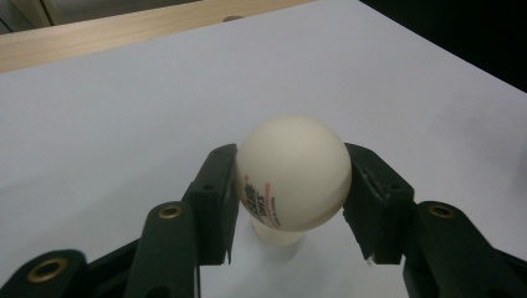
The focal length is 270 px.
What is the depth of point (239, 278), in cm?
17.2
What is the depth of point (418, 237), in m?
0.064
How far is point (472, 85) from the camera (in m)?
0.392
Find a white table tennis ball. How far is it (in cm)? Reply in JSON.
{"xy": [293, 164], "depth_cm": 6.5}
